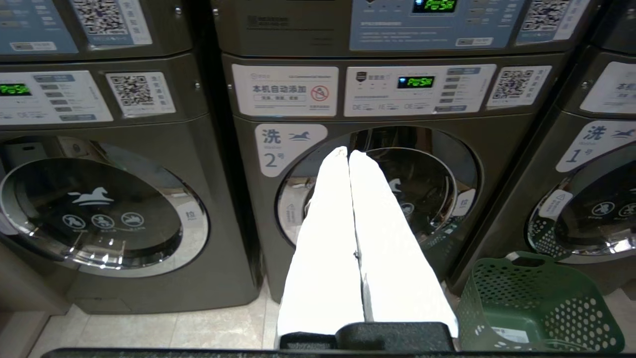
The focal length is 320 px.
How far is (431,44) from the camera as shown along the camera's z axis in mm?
561

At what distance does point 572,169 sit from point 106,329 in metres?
1.557

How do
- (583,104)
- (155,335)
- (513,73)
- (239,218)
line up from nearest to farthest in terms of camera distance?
(513,73) < (583,104) < (239,218) < (155,335)

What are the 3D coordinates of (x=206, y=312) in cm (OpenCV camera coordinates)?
(-43.0, 49.0, 124.5)

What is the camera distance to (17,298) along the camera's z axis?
112.0 centimetres

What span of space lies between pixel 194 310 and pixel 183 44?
100.6cm

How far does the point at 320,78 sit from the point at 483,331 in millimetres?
872

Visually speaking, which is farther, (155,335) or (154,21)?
(155,335)

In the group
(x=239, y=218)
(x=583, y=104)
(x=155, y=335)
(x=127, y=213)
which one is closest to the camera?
(x=583, y=104)

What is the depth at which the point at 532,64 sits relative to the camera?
2.016 feet

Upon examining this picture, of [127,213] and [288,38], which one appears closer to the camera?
[288,38]

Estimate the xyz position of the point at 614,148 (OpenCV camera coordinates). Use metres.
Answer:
(0.671, -0.078, 0.743)

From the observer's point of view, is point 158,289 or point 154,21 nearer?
point 154,21

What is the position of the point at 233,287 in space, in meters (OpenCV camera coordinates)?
(-0.304, 0.369, 1.157)

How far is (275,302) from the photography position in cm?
127.9

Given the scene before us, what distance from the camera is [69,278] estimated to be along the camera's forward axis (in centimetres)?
103.2

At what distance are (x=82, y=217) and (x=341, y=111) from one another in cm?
72.2

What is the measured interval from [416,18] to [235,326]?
115.2 cm

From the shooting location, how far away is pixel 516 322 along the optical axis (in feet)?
4.024

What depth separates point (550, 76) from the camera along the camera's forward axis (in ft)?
2.108

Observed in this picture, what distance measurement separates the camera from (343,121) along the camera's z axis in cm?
66.6

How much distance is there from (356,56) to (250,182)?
1.298 feet

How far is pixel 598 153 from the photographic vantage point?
2.476 ft
